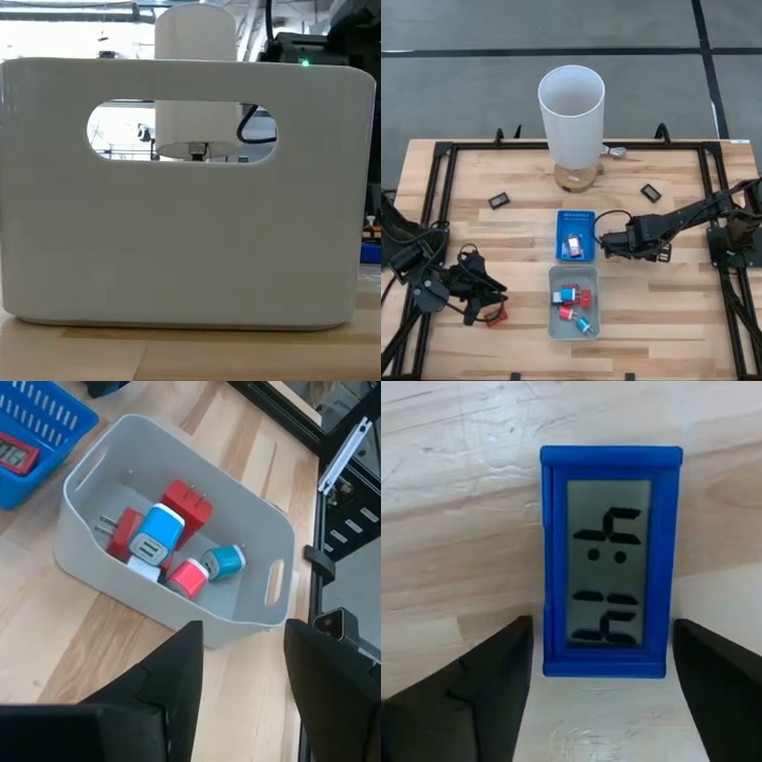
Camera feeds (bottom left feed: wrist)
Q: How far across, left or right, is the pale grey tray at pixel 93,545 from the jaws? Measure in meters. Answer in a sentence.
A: The side offset from the fingertips to the pale grey tray at pixel 93,545 works out to 0.097 m to the left.
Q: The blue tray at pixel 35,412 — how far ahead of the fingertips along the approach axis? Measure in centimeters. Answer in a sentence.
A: Moving straight along its axis, the tool tip reaches the level of the blue tray at pixel 35,412 after 24.9 cm.
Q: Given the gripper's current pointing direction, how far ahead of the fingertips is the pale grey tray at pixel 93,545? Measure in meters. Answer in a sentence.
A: Along the gripper's pointing direction, the pale grey tray at pixel 93,545 lies ahead of the fingertips by 0.136 m.
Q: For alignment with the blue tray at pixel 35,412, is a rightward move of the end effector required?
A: no
